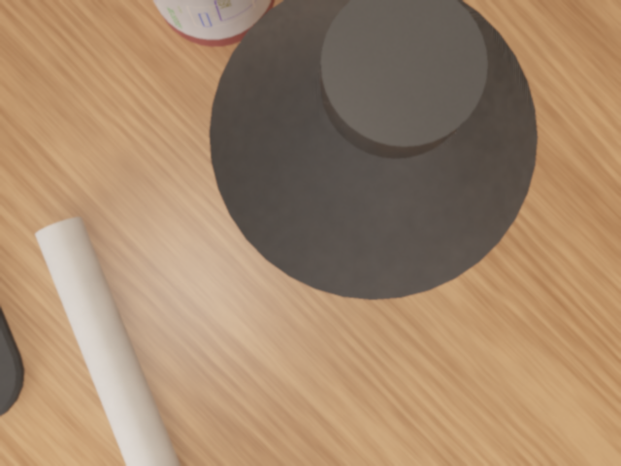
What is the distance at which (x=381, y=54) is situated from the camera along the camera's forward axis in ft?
0.526

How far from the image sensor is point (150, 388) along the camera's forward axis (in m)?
0.466

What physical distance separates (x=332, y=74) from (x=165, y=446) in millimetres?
324

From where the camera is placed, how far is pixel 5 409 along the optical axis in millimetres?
456

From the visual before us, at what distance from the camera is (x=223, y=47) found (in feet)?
1.560

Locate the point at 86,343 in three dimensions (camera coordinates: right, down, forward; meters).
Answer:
(-0.111, 0.055, 0.443)

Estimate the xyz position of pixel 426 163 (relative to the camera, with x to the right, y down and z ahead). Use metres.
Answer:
(0.024, -0.014, 0.186)

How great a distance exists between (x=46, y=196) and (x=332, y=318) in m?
0.164

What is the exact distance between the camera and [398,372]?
0.466 m

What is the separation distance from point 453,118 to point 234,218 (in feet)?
0.298

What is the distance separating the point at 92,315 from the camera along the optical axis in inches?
17.41

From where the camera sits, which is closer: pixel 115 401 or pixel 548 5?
pixel 115 401

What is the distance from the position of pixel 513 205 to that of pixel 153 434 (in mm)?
269

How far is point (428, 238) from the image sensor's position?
21.3 cm

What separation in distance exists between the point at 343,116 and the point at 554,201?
1.098ft

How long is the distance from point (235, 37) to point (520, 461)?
0.873ft

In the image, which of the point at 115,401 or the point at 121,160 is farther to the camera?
the point at 121,160

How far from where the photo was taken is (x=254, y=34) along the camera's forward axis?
0.766ft

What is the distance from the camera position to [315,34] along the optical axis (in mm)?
199

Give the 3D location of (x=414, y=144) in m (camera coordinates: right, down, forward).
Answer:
(0.019, -0.016, 0.159)
